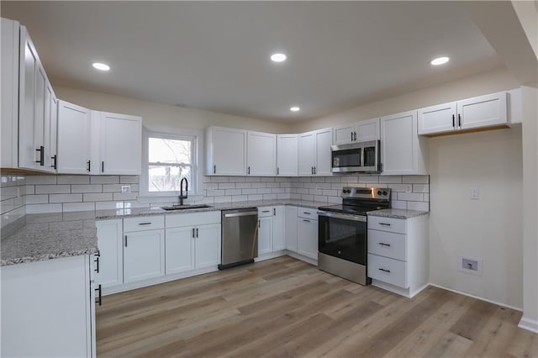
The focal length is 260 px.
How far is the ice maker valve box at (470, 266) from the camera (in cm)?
298.4
